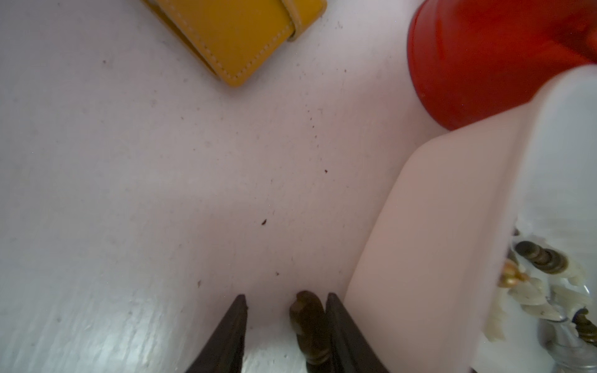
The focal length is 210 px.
Question: State the gripper-frame displacement from the fingertips to the yellow wallet. Answer in mm. A rough figure will do.
Answer: That's 24 mm left, 102 mm up and 42 mm forward.

Question: Does reaching the red cup mean moving the hand left or right?
Answer: right

Question: Give me the depth of the red cup. Answer in mm. A rough figure will do.
Answer: Roughly 97 mm from the viewpoint.

Question: In the end effector's frame, where vertically is the red cup compared with the gripper's line of pointing? Answer in mm. A rough figure will do.
Answer: About 97 mm up.

